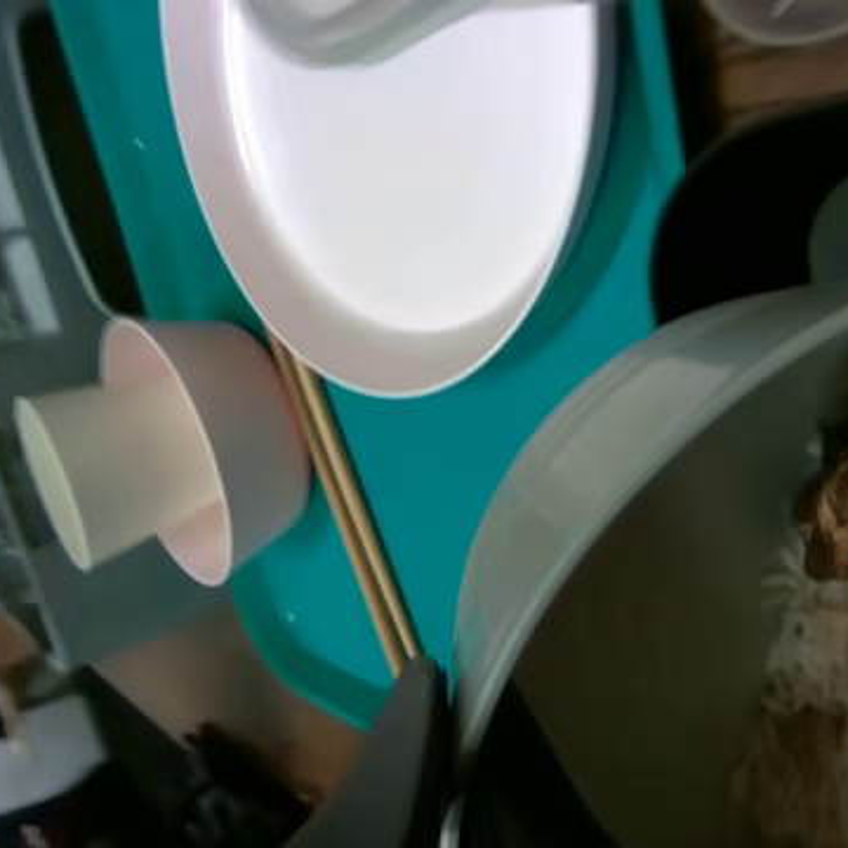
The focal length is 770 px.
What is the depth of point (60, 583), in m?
0.374
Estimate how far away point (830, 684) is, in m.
0.113
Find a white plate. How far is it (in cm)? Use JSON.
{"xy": [394, 173], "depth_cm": 22.9}
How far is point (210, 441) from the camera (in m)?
0.281
